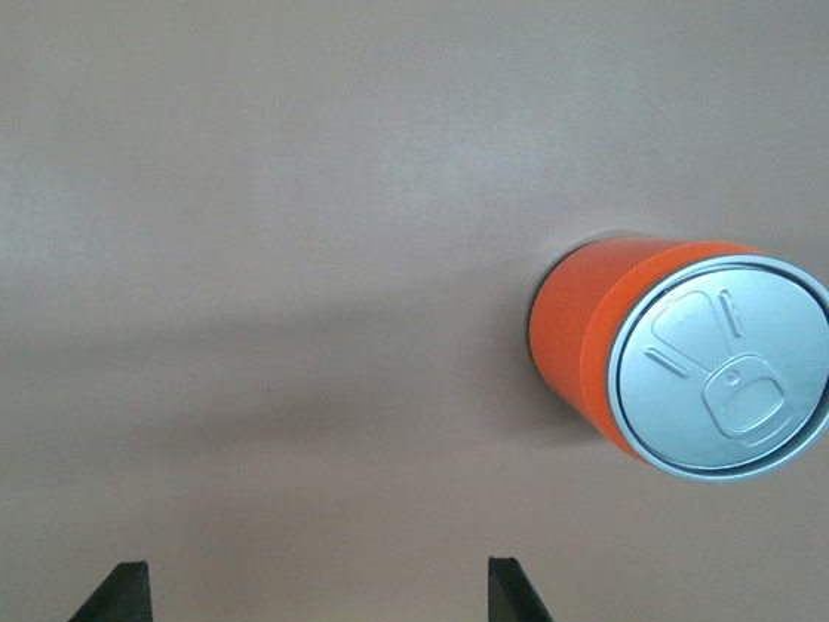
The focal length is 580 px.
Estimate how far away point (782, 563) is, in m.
0.649
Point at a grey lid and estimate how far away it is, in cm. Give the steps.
Position in the image: (718, 367)
Edge pixels: (718, 259), (718, 478)
Span in pixels = 478 - 259 = 219 px
True span ≈ 15.9 cm
Depth = focal length × true span / span in pixels = 580 × 15.9 / 219 = 42.1 cm
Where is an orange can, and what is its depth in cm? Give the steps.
Position in the image: (685, 345)
Edge pixels: (672, 473), (687, 241)
Span in pixels = √((687 - 672)² + (473 - 241)²) = 232 px
True span ≈ 16.7 cm
Depth = focal length × true span / span in pixels = 580 × 16.7 / 232 = 41.8 cm
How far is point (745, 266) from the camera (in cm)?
38.1
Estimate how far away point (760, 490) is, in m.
0.630
